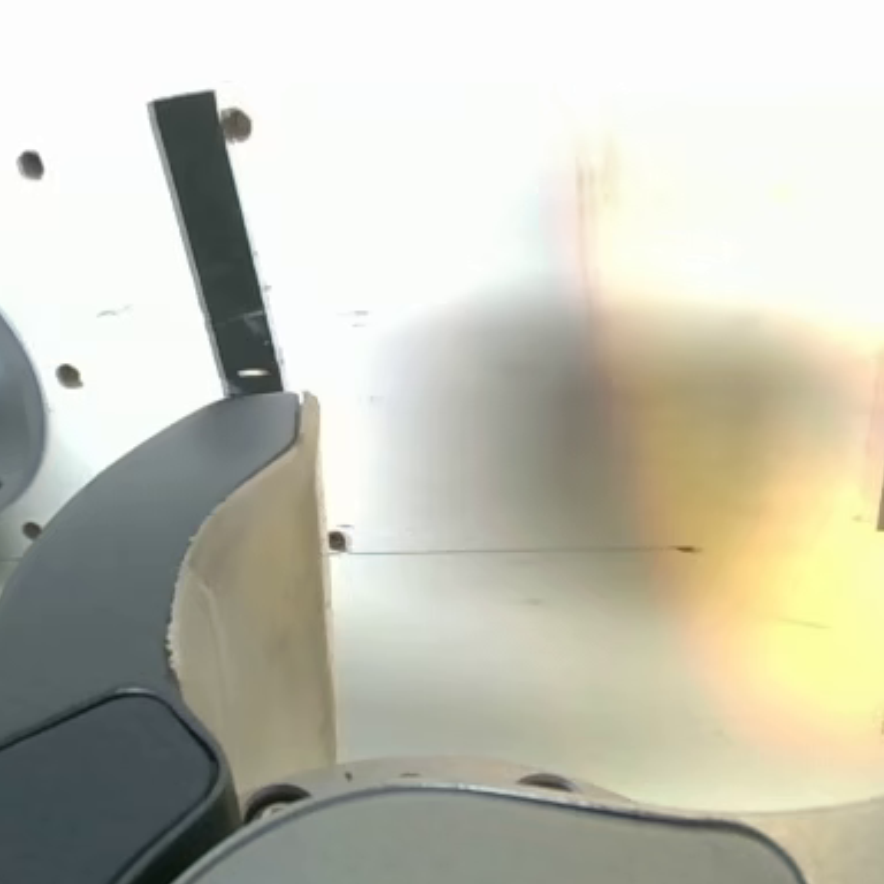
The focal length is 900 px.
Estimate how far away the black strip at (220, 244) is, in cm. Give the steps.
Actual size ≈ 1.9 cm
Edges: (188, 253), (248, 237)
Apparent size = sqrt((248 - 188)^2 + (253 - 237)^2) = 62 px
Distance = focal length * actual size / apparent size = 900 * 1.9 / 62 = 27.6 cm
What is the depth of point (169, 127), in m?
0.246
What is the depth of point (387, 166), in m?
0.238
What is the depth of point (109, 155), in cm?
25.3
